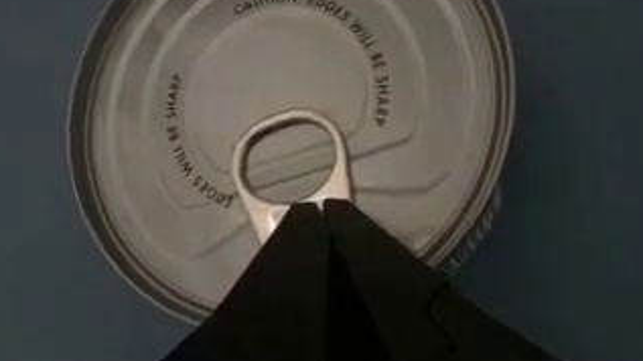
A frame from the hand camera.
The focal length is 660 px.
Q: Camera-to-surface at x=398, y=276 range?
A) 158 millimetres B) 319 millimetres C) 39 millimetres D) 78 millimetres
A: D
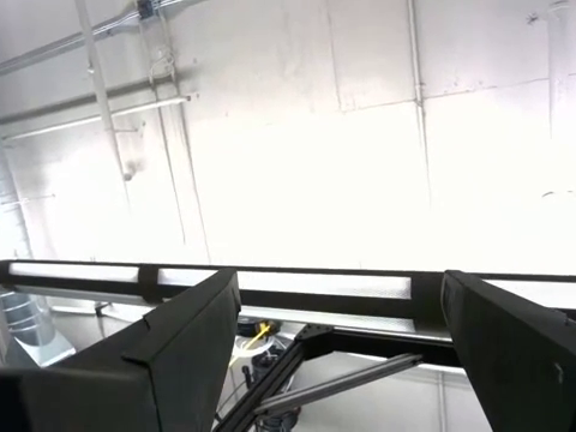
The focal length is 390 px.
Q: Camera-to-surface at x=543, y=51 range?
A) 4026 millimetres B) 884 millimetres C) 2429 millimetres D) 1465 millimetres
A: D
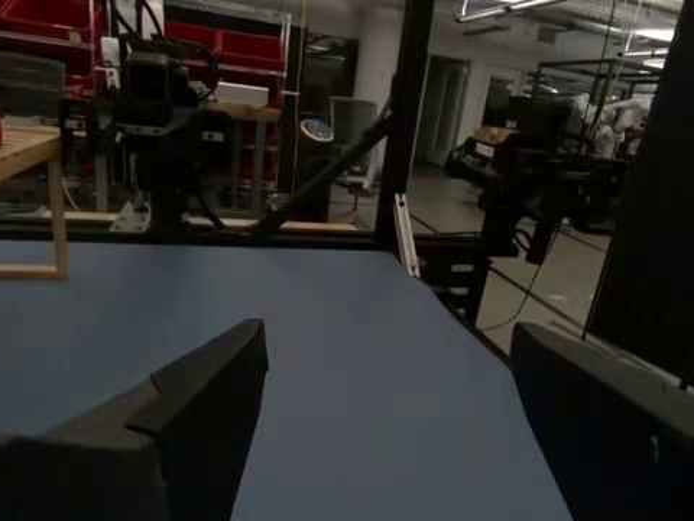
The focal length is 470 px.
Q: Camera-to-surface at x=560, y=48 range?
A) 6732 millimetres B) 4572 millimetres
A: B
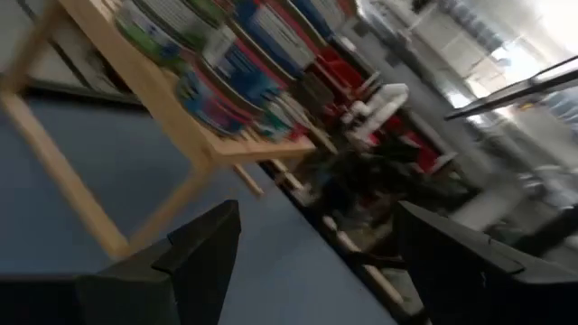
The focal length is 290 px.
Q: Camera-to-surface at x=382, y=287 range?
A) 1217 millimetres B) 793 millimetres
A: B
